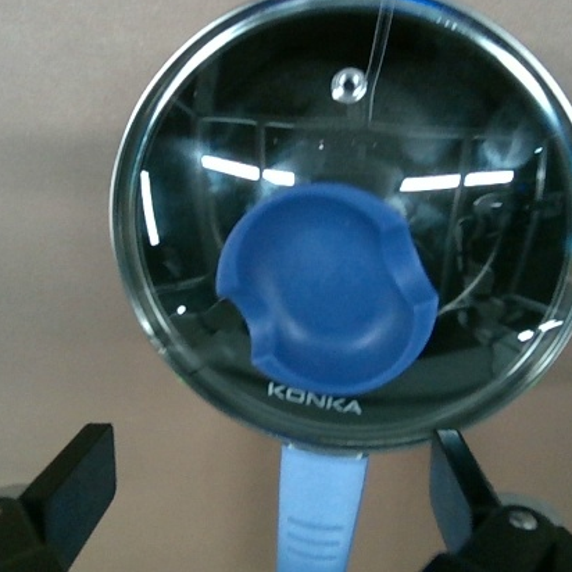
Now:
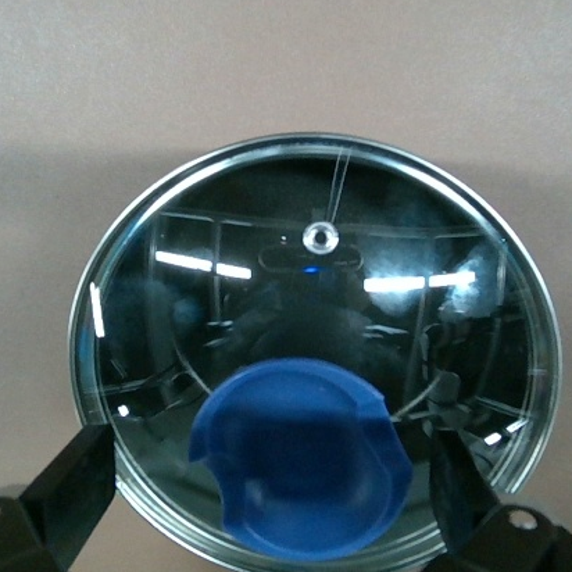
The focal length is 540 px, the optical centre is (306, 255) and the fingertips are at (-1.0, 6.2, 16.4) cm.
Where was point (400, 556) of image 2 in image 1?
[433, 427]
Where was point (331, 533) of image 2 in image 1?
[357, 367]
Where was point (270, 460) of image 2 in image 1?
[295, 294]
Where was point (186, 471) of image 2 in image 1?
[234, 359]
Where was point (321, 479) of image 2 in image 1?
[346, 313]
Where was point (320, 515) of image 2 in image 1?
[346, 350]
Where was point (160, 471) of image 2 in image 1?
[211, 360]
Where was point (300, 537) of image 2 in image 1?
[326, 370]
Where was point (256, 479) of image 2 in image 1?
[282, 315]
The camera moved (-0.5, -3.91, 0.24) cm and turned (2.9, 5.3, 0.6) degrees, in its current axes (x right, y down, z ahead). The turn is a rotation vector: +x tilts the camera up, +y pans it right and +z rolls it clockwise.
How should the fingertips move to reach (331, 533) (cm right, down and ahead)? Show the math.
Match in image 1: (357, 367)
Lens distortion: small
Corrected for the turn = (357, 367) rotated by (-2.9, -5.3, -0.6) degrees = (309, 395)
Parallax in y = 395 − 533 = -138 px
Pixels from centre = 395 − 255 = 140 px
Depth = (focal length × move down − pixels from centre × move ahead) / parallax = (540 × (-3.91) − 140 × 0.24) / (-138) = (-2111.4 − 33.6) / (-138) = -2145 / (-138) = 15.5 cm
Right of the camera = (x − centre x) × depth / focal length = (331 − 306) × 15.5 / 540 = 0.7 cm
Down from the camera = (y − centre y) × depth / focal length = (533 − 255) × 15.5 / 540 = 8.0 cm
Offset = (right, down, depth) − fingertips = (0.7, 8.0, 15.5) − (-1.0, 6.2, 16.4) = (1.7, 1.8, -0.9) cm
Between the fingers? maybe
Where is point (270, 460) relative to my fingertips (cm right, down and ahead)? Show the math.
Match in image 1: (295, 294)
Lens distortion: small
Corrected for the turn = (295, 294) rotated by (-2.9, -5.3, -0.6) degrees = (245, 322)
Parallax in y = 322 − 460 = -138 px
Pixels from centre = 322 − 255 = 67 px
Depth = (focal length × move down − pixels from centre × move ahead) / parallax = (540 × (-3.91) − 67 × 0.24) / (-138) = (-2111.4 − 16.08) / (-138) = -2127.48 / (-138) = 15.4 cm
Right of the camera = (x − centre x) × depth / focal length = (270 − 306) × 15.4 / 540 = -1.0 cm
Down from the camera = (y − centre y) × depth / focal length = (460 − 255) × 15.4 / 540 = 5.8 cm
Offset = (right, down, depth) − fingertips = (-1.0, 5.8, 15.4) − (-1.0, 6.2, 16.4) = (0.0, -0.4, -1.0) cm
Between the fingers? yes
